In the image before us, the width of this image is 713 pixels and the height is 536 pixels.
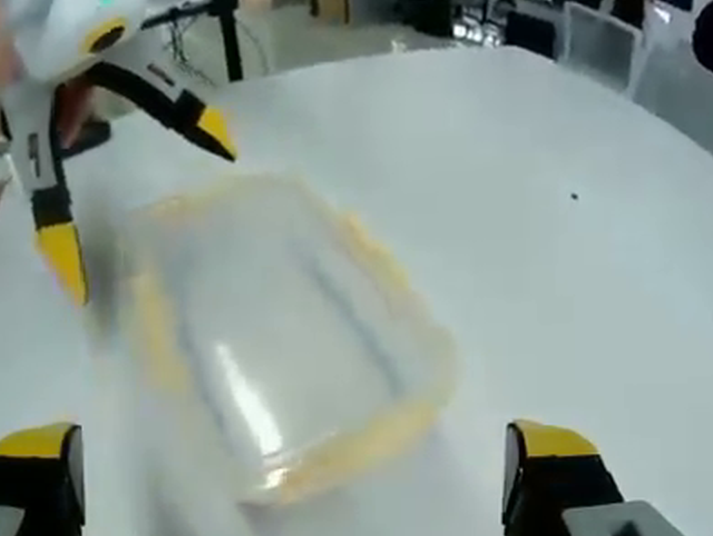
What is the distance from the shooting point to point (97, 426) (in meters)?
0.18

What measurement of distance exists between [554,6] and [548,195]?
4.51 meters

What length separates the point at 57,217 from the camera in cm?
16.7

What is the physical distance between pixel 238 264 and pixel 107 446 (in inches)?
6.46

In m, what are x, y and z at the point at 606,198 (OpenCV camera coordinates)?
(0.297, -0.074, 0.375)

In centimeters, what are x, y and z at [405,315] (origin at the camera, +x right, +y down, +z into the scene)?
(3.3, 3.2, 25.7)

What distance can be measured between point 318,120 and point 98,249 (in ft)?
1.01

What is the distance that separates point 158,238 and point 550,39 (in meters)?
4.30

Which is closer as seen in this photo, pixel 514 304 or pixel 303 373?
pixel 303 373

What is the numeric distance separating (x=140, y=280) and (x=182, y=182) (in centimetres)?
13.8

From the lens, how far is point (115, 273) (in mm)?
268

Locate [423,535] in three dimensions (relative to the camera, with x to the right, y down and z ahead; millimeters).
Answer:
(40, 134, 158)

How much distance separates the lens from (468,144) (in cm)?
43.5

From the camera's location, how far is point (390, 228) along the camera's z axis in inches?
12.55

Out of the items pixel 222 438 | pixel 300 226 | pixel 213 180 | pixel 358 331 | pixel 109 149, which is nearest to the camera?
pixel 222 438

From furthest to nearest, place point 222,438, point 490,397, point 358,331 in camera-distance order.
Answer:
point 358,331 > point 490,397 > point 222,438

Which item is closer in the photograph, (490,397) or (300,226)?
(490,397)

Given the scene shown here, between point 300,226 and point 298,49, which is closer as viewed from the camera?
point 300,226

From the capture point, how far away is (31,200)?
0.15 metres

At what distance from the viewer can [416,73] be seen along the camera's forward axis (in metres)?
0.62

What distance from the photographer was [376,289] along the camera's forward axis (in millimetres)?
272

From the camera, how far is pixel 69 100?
184mm

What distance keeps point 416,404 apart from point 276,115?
0.41 metres
